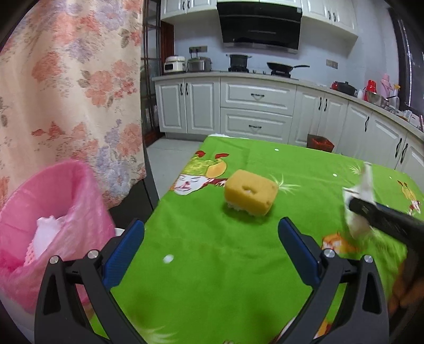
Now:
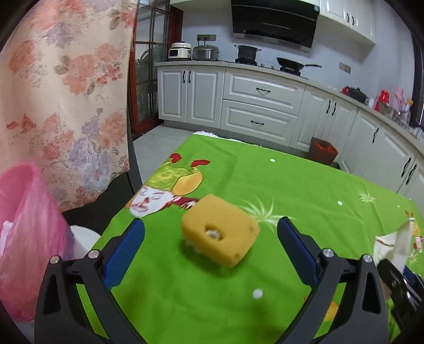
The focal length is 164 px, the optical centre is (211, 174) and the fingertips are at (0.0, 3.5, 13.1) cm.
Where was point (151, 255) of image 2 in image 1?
[202, 218]
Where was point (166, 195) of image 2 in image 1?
[202, 179]
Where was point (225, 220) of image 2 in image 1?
[255, 182]
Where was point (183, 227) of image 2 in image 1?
[226, 190]
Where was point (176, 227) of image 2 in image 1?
[216, 197]
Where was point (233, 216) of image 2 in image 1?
[259, 180]
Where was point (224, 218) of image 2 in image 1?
[253, 181]
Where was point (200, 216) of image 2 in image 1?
[238, 180]
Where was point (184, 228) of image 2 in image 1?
[227, 189]
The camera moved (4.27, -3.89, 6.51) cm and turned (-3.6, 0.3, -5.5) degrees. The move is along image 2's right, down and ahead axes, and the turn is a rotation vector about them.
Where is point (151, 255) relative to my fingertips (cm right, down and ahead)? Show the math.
In image 1: (202, 218)
Lens distortion: too large to triangulate
Depth: about 14.1 cm
Right of the camera: about -5.9 cm
Down from the camera: about 8.1 cm
Offset = (right, down, depth) - fingertips = (-5.9, 8.1, 14.1) - (0.0, 3.5, 13.1) = (-5.9, 4.6, 1.0) cm
Is that point where the fingertips would close? no
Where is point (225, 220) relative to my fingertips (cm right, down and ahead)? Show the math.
In image 1: (255, 182)
Lens distortion: small
With the camera's turn undone = (255, 182) rotated by (3.6, -0.3, 5.5) degrees = (254, 176)
Disparity in y = 176 - 220 = -44 px
Pixels from centre = 176 - 174 = 2 px
Depth = (focal length * move down - pixels from centre * move ahead) / disparity = (164 * (-3.89) - 2 * 6.51) / (-44) = (-637.96 - 13.02) / (-44) = -650.98 / (-44) = 14.8 cm
Right of the camera: about 1.4 cm
Down from the camera: about 4.3 cm
Offset = (right, down, depth) - fingertips = (1.4, 4.3, 14.8) - (0.0, 3.5, 13.1) = (1.4, 0.8, 1.7) cm
Is that point where the fingertips would close? maybe
